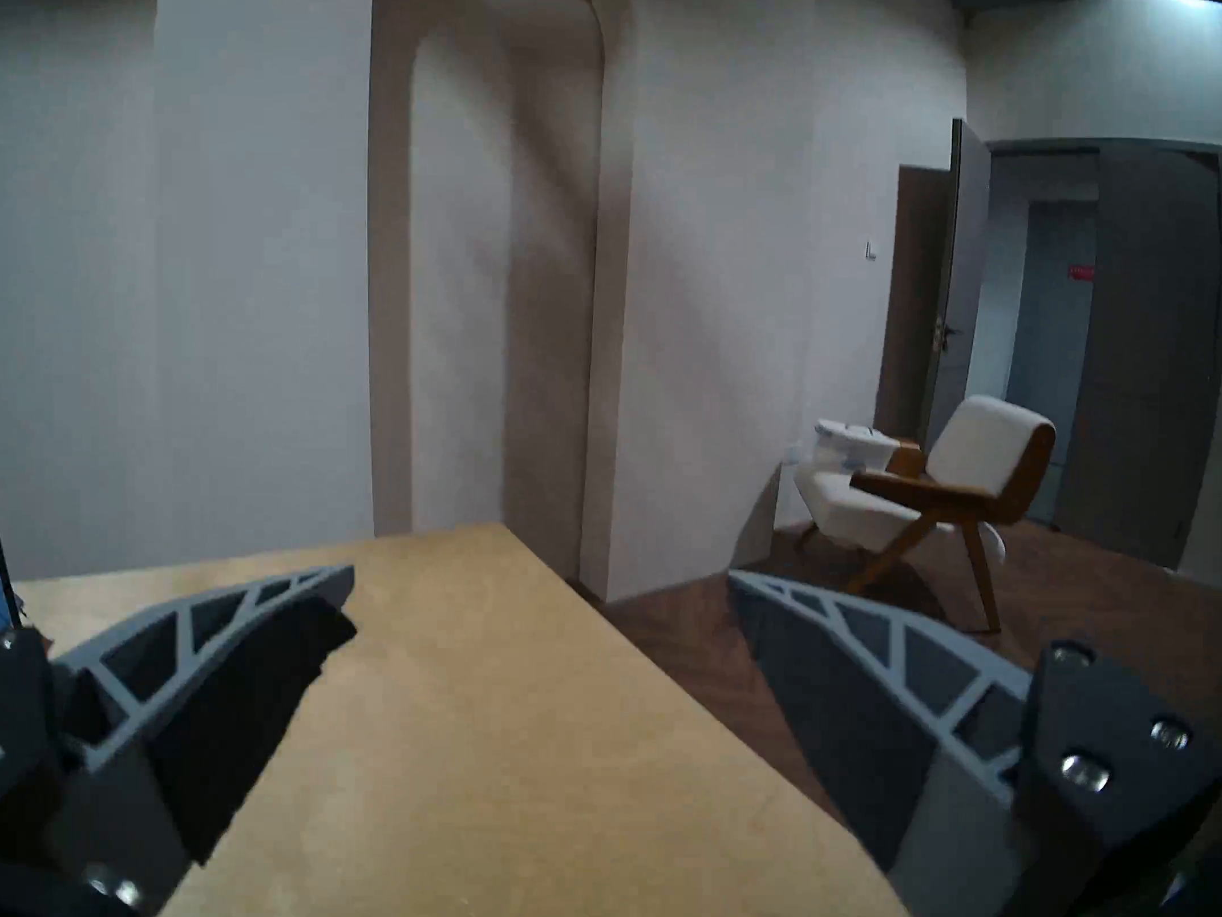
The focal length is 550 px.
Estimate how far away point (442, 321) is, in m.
1.660
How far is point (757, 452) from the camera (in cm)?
217.0
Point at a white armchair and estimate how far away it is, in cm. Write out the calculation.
Position in the image: (980, 476)
Opposite edges: (807, 462), (1014, 522)
Apparent span = sqrt((1014 - 807)^2 + (522 - 462)^2) = 216 px
True span ≈ 75.3 cm
Depth = focal length * true span / apparent span = 550 * 75.3 / 216 = 191.7 cm
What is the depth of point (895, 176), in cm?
258.1
